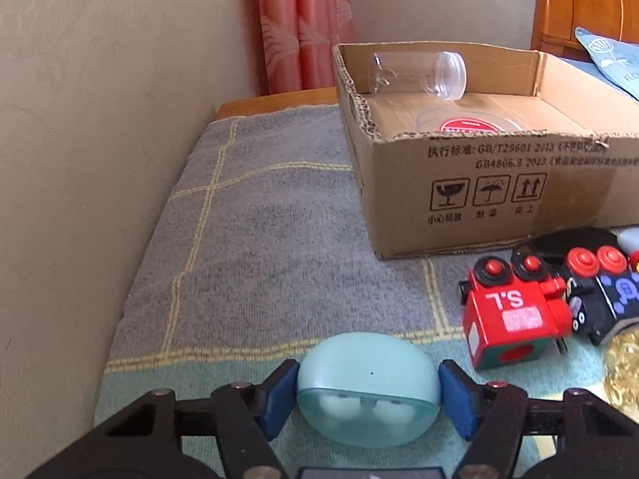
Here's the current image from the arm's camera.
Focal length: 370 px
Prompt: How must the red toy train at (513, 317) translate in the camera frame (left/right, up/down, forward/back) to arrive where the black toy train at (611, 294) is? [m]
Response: 0.060 m right, then 0.009 m up, then 0.006 m forward

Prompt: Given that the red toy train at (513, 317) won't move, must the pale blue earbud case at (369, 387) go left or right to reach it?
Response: right

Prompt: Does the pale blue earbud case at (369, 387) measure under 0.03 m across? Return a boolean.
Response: false

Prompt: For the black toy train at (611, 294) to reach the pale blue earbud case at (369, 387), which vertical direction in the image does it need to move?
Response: down

